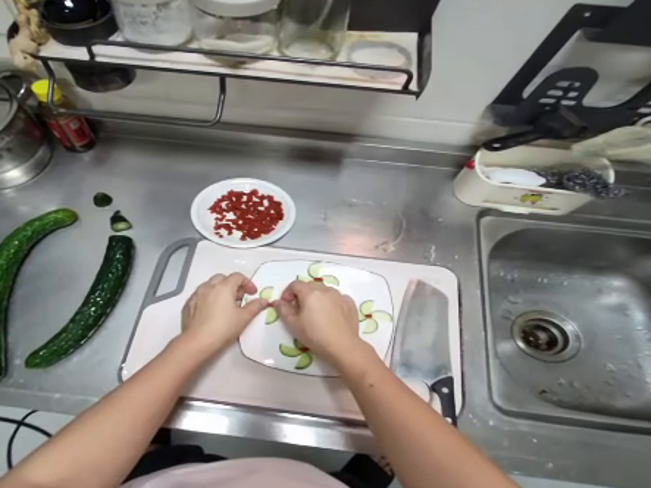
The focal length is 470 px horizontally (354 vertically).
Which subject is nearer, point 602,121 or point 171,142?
point 602,121

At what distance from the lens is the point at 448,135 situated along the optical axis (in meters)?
0.711

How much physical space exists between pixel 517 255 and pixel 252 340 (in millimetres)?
548

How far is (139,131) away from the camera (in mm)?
703

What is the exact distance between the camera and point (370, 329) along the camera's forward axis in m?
0.583

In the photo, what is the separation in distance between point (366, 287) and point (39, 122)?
0.549 meters

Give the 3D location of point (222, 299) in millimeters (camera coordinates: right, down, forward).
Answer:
(-116, 81, 500)

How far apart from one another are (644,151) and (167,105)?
24.33 inches

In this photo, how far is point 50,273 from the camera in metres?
0.568

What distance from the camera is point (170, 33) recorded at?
1.366ft

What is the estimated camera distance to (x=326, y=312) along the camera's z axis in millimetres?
499

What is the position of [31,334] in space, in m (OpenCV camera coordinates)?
(-0.364, 0.148, 0.522)

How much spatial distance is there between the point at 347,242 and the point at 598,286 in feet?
1.700

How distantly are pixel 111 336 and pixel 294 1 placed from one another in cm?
51.6

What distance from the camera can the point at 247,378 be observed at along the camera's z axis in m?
0.539

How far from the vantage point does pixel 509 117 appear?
23.67 inches

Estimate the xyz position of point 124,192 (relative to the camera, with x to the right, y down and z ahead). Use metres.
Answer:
(-0.335, -0.112, 0.727)

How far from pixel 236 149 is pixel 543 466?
0.660 meters

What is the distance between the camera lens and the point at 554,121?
570 mm
